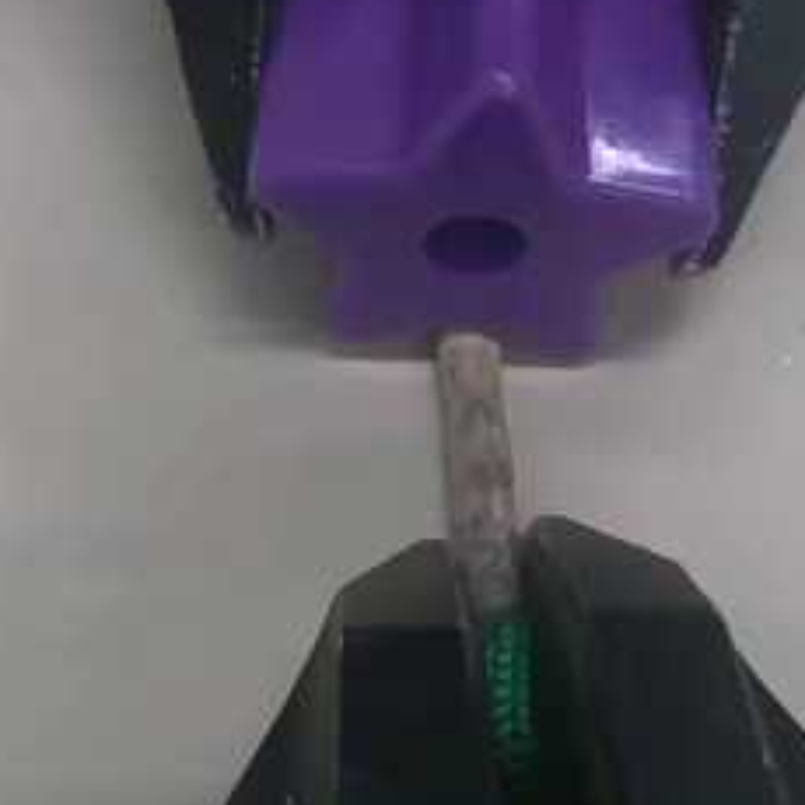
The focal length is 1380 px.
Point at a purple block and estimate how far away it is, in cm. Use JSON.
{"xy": [484, 85], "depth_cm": 8.4}
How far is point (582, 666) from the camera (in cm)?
7.5
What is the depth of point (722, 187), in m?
0.094
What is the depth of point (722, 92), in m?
0.092
